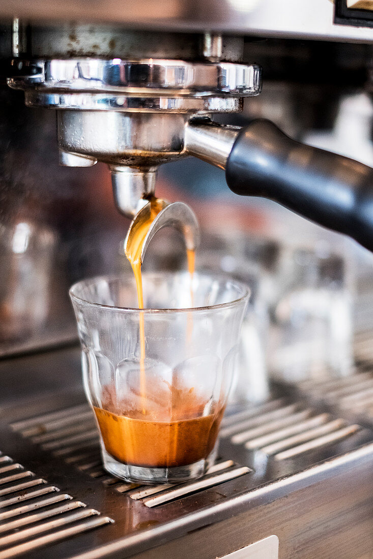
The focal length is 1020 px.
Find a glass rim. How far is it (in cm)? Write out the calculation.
Pixel: (161, 311)
Opposite edges: (68, 292), (250, 292)
Apparent size = 250 - 68 = 182 px
Physical size ≈ 6.9 cm
Distance from the camera = focal length · physical size / apparent size = 1020 · 6.9 / 182 = 38.7 cm
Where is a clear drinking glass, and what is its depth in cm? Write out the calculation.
Pixel: (159, 369)
Opposite edges: (155, 482), (162, 274)
Apparent size = √((162 - 155)² + (482 - 274)²) = 208 px
Physical size ≈ 7.8 cm
Distance from the camera = focal length · physical size / apparent size = 1020 · 7.8 / 208 = 38.2 cm
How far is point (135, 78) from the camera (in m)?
0.340
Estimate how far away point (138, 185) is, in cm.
37.5
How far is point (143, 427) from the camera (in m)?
0.378
